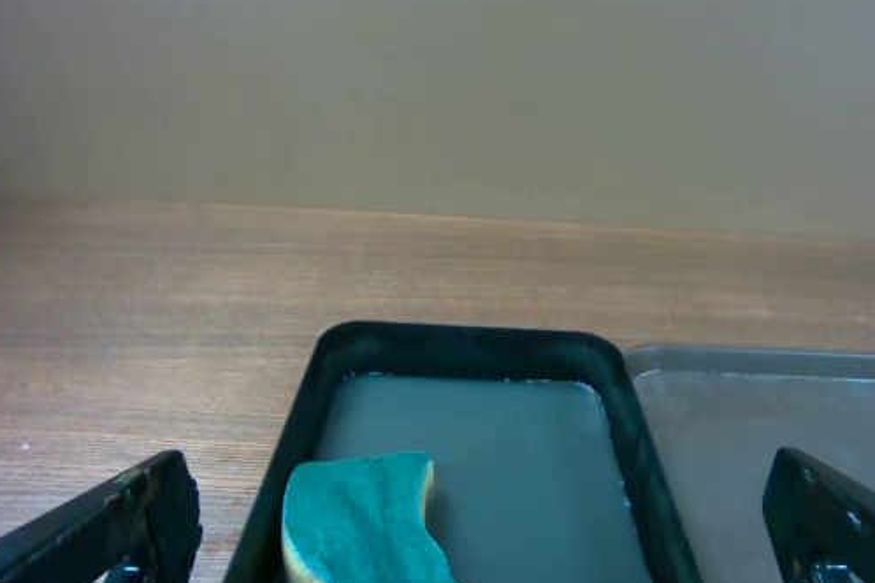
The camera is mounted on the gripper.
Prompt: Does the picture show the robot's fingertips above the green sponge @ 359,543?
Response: Yes.

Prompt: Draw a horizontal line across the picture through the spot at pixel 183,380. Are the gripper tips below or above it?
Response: Below.

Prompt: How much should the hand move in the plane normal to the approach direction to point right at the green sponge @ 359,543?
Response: 5.1 centimetres to the left, then 13.3 centimetres down.

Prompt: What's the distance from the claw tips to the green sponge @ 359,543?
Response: 17.1 centimetres.

